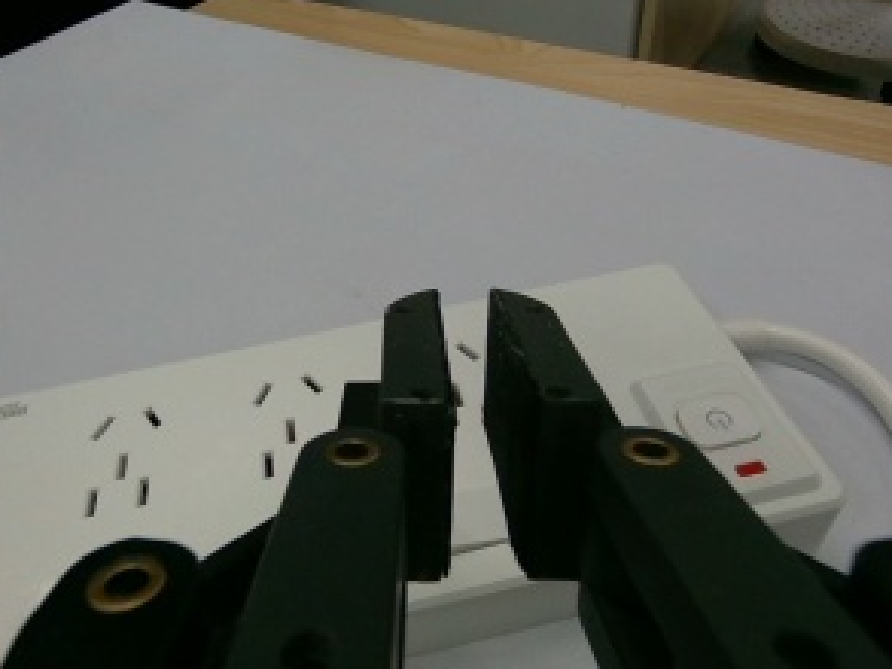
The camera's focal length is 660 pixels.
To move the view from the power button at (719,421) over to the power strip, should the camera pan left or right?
left
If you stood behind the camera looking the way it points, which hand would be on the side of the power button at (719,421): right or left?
right
